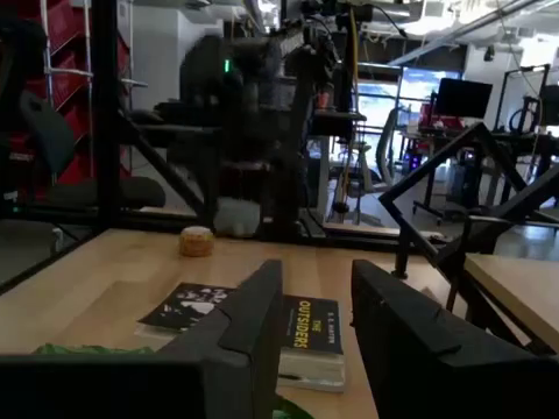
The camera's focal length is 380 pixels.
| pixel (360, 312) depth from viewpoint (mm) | 94 |
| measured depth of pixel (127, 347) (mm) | 407 |
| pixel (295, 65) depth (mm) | 761 |
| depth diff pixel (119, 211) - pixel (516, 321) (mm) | 518 |
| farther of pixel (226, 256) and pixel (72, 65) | pixel (72, 65) |
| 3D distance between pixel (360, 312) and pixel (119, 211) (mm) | 766 |
